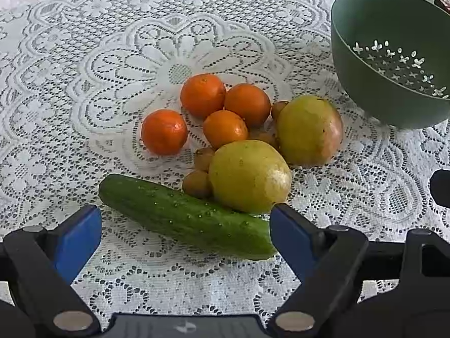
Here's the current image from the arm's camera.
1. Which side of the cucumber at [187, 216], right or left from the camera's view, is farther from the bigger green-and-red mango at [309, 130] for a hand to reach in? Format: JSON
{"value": "left"}
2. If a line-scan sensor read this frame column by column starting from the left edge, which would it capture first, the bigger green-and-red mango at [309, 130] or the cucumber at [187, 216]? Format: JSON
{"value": "the cucumber"}
